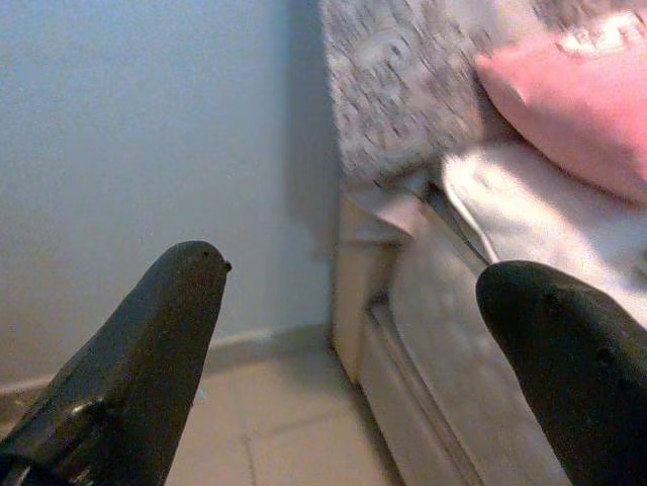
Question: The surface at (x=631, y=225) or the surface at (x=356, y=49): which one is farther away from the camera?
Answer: surface at (x=356, y=49)

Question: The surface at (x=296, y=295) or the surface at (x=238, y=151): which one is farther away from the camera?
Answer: surface at (x=296, y=295)

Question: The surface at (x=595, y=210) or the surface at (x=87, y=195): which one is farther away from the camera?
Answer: surface at (x=87, y=195)

